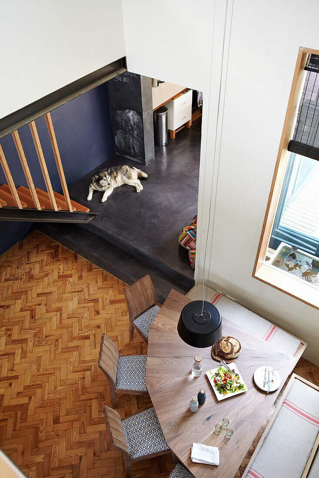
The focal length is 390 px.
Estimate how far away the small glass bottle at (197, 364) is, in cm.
357.6
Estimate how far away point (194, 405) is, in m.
3.316
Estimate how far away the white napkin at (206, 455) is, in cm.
311.1
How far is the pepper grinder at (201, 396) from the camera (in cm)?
336.3
